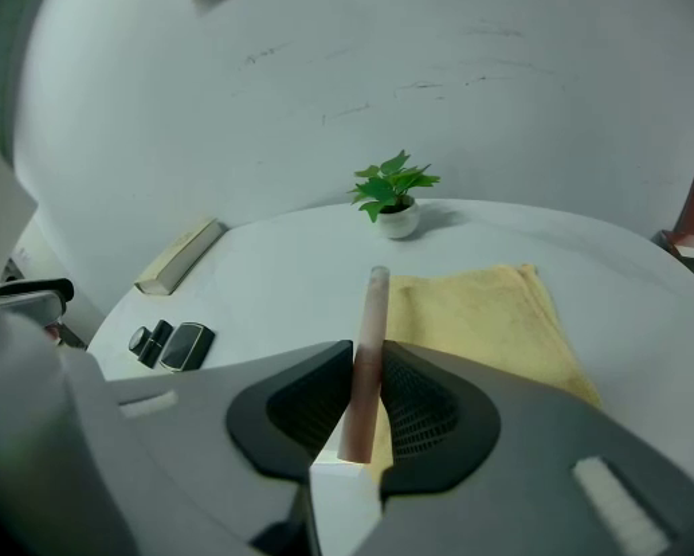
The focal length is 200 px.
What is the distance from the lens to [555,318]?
11.1 cm

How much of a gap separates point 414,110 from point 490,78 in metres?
0.159

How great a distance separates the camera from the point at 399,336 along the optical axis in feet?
0.534

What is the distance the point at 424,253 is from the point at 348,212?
18.4cm

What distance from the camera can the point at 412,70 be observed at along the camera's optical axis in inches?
8.62

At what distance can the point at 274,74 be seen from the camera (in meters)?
0.246

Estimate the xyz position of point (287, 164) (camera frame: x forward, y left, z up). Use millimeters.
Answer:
(370, 126, 227)

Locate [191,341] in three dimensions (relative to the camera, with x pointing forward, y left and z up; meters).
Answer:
(0.216, 0.187, -0.081)

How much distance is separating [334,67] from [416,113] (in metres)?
0.165

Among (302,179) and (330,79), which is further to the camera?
(302,179)

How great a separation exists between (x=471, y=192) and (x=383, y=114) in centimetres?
24.4

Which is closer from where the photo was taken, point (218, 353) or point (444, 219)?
point (218, 353)

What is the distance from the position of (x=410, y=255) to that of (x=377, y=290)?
10.8 centimetres

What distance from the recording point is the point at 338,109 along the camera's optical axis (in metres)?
0.285

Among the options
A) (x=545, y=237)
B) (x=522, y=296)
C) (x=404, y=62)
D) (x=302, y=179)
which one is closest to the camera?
(x=522, y=296)

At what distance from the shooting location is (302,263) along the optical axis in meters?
0.289

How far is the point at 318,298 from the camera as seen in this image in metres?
0.231

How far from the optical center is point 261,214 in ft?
1.521

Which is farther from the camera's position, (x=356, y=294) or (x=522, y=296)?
(x=356, y=294)

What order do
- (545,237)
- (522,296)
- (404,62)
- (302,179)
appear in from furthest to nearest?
(302,179) > (404,62) > (545,237) > (522,296)

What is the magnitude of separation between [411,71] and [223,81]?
35.4 cm

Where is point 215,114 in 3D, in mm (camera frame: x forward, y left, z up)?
(301, 282, 318)

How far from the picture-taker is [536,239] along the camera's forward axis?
17.6 cm
